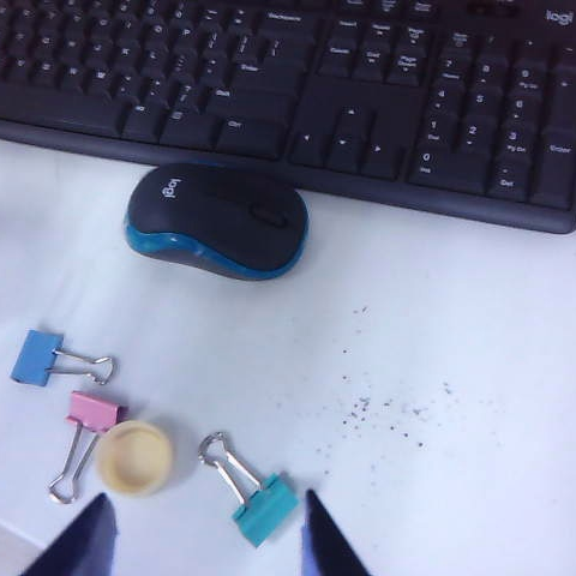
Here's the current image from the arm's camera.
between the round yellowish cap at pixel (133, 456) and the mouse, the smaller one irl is the round yellowish cap.
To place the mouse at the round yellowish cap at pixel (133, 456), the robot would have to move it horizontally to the left in the image.
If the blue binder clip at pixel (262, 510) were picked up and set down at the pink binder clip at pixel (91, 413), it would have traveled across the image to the left.
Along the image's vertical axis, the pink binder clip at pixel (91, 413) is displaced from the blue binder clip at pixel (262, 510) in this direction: up.
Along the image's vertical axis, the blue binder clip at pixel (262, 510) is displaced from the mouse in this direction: down.
